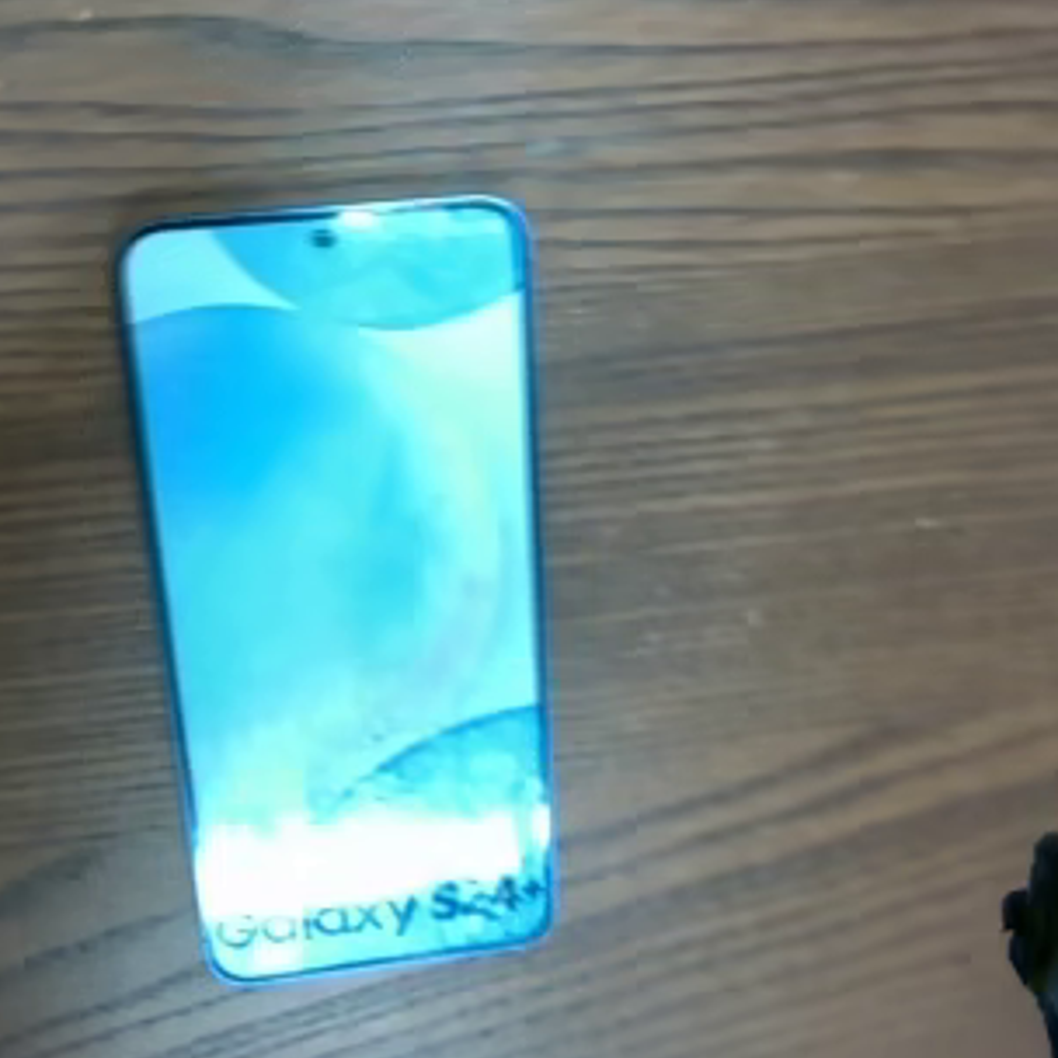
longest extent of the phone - 6.1 inches
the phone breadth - 2.9 inches
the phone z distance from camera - 8.1 inches
